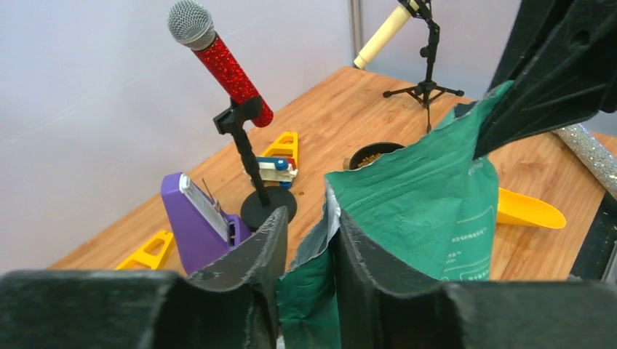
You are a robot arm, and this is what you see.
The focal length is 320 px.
- Need the closer of the bag @ (429, 196) and the surface at (543, 192) to the camera. Tell me briefly.
- Of the bag @ (429, 196) and the surface at (543, 192), the shallower in depth is the bag @ (429, 196).
- Please determine whether the surface at (38, 208) is closer to the camera than the surface at (336, 301).
- no
- the surface at (271, 139) further than 40 centimeters from cam
- yes
- Depth estimate for the surface at (126, 70), please. Tell me briefly.
- From where the picture was taken, the surface at (126, 70) is about 56.6 centimeters away.
- Tell me whether the surface at (570, 49) is closer to the camera than the surface at (276, 232).
- no
